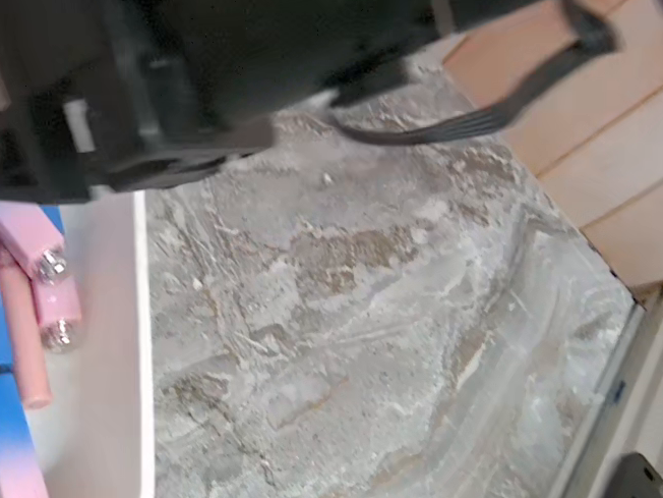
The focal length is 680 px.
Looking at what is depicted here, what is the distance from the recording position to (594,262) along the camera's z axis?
0.647 meters

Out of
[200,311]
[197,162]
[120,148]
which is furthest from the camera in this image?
[200,311]

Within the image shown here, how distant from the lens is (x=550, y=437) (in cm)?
51.4

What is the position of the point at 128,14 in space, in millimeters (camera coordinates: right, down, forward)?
(-40, -42, 133)

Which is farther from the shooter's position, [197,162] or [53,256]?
[53,256]

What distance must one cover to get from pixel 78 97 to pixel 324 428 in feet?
0.972

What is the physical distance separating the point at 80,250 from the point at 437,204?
0.982ft

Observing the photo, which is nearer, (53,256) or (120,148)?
(120,148)

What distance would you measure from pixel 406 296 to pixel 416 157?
0.121m

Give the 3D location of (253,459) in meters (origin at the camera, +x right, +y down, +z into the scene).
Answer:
(-0.042, 0.106, 0.358)

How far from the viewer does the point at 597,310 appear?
0.619 meters

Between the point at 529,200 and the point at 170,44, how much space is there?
0.520 meters

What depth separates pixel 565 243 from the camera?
0.634 metres

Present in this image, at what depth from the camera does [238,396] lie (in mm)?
371

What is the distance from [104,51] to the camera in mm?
127

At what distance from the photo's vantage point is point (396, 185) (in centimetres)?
53.3

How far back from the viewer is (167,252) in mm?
383

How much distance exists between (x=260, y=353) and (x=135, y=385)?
0.433ft

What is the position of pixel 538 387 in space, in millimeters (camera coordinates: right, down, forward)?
(141, 96, 530)

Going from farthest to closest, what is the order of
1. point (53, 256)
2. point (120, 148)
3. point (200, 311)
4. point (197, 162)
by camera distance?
point (200, 311)
point (53, 256)
point (197, 162)
point (120, 148)

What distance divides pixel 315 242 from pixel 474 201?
6.85 inches

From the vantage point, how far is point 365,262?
1.572 feet
